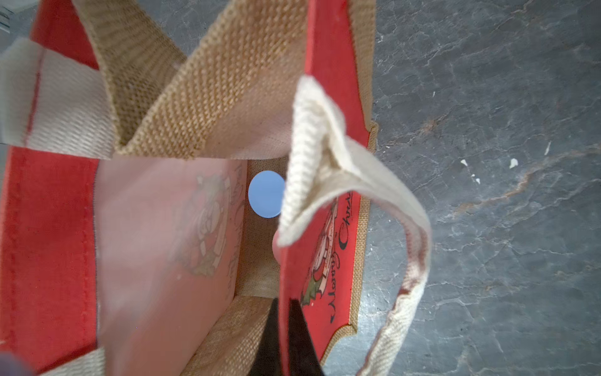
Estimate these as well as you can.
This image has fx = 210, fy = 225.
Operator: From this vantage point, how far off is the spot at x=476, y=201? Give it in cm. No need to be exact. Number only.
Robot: 25
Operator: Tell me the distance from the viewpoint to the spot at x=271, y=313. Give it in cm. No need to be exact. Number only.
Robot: 8
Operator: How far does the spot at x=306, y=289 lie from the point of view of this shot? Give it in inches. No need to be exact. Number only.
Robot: 4
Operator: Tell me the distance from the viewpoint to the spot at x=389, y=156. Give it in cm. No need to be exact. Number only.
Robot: 27
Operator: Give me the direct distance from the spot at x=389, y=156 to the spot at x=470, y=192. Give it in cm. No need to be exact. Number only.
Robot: 10
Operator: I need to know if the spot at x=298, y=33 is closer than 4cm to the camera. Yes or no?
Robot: No.
